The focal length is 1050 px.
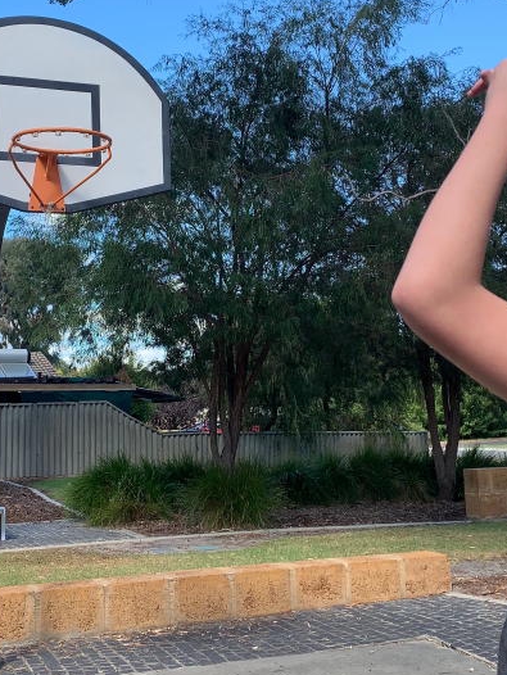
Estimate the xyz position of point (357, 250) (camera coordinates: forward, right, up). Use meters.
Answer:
(16.17, 1.58, 1.32)

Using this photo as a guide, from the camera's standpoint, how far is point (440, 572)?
29.2ft

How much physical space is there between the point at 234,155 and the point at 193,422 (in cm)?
2248

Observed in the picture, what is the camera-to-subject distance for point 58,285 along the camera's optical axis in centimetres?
1686

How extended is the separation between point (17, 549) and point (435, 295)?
1177 centimetres

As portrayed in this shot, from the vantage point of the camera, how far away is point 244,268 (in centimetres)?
1558

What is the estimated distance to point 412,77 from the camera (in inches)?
669

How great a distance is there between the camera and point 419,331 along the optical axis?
1561 millimetres

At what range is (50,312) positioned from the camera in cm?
1880

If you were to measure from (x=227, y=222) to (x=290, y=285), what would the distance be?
1462 millimetres

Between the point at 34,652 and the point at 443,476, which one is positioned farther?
the point at 443,476

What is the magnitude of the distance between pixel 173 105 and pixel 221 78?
0.88 m

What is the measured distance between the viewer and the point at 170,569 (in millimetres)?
9578

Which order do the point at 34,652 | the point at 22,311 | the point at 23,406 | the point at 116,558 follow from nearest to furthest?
1. the point at 34,652
2. the point at 116,558
3. the point at 23,406
4. the point at 22,311

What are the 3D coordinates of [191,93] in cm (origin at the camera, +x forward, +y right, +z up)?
(1671, -98, 388)

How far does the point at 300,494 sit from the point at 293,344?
129 inches

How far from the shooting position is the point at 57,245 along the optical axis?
616 inches

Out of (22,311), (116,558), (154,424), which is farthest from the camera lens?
(22,311)

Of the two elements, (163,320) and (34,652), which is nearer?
(34,652)

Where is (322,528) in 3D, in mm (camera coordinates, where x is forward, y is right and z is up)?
(15130, 985, -2722)

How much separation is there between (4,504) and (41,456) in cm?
880

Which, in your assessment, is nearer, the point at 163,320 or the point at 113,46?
the point at 113,46

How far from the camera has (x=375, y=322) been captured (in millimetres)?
16267
